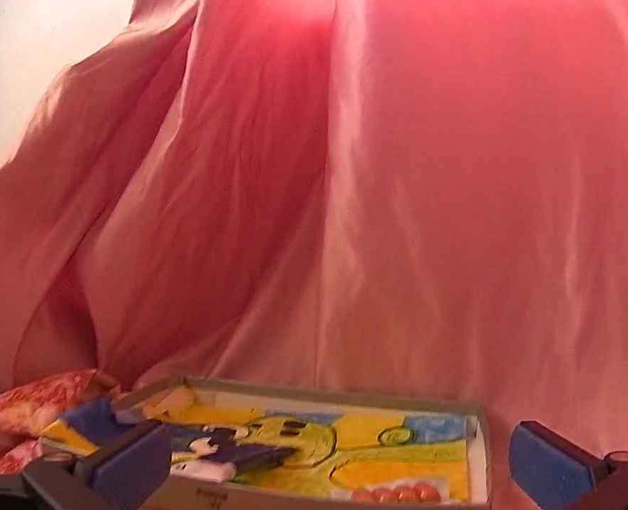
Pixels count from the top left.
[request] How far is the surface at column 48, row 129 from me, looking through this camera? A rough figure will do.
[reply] Around 52 centimetres.
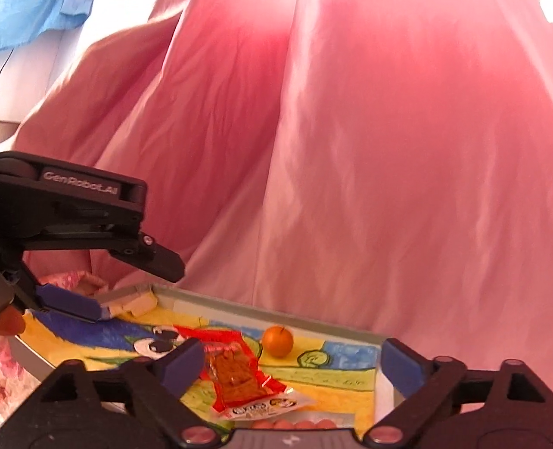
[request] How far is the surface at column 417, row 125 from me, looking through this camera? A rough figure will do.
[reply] Around 34 centimetres.
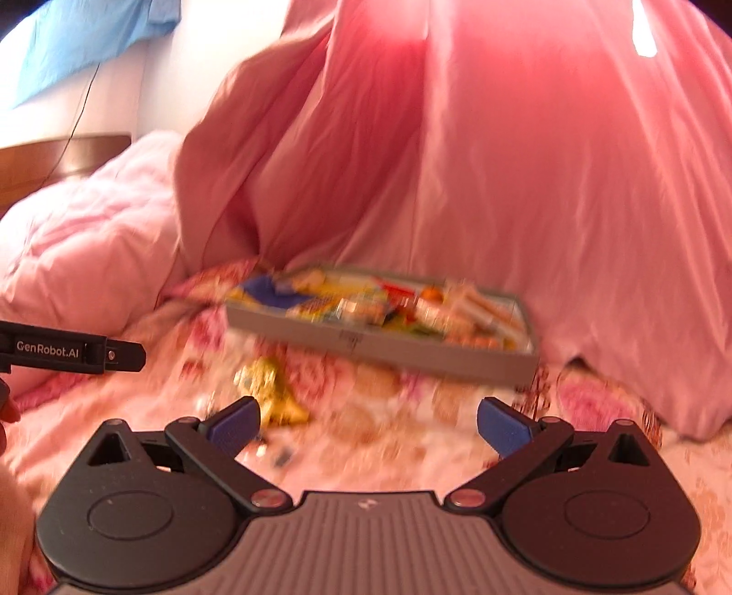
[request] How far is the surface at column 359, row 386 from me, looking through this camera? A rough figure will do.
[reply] Around 35 centimetres.
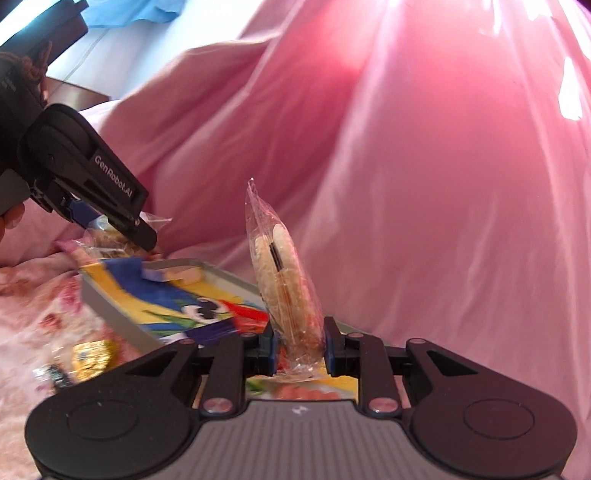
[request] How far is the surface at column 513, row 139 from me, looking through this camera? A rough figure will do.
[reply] Around 36 centimetres.
